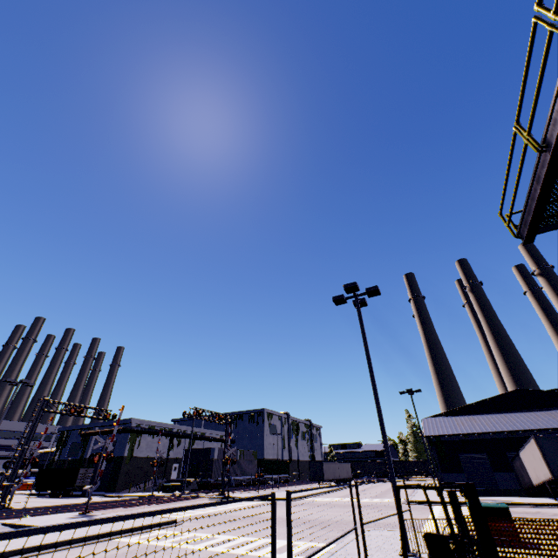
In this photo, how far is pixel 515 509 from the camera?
2031 centimetres

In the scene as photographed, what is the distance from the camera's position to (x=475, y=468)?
33.8m

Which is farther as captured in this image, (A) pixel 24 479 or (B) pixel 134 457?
(A) pixel 24 479

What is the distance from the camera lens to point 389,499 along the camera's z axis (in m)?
29.2

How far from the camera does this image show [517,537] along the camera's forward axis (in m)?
8.41

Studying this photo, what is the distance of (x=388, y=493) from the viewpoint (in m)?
36.5

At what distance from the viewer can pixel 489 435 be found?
113ft

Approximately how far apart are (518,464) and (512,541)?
30217mm

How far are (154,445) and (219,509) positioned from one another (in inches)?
1450

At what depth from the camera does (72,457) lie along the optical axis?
53.3 meters

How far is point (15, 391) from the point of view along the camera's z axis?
1033 inches

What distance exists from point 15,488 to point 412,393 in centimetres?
4109

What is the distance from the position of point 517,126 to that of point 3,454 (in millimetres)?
113335

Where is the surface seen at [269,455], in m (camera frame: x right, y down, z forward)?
(-2.26, 43.51, 68.75)

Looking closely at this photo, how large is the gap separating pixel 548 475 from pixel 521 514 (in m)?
5.29

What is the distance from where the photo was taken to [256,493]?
39.5 m

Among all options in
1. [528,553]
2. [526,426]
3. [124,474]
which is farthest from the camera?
[124,474]

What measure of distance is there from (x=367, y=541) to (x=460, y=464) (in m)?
32.7

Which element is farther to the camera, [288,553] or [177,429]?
[177,429]

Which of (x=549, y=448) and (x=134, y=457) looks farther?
(x=134, y=457)

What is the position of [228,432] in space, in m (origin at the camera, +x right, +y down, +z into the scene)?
(-6.38, 19.58, 35.50)

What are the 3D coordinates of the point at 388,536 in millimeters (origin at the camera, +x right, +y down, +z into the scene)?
(4581, 10785, 11680)

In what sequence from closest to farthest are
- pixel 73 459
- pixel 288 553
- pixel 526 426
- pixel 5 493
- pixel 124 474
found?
pixel 288 553 < pixel 5 493 < pixel 526 426 < pixel 124 474 < pixel 73 459
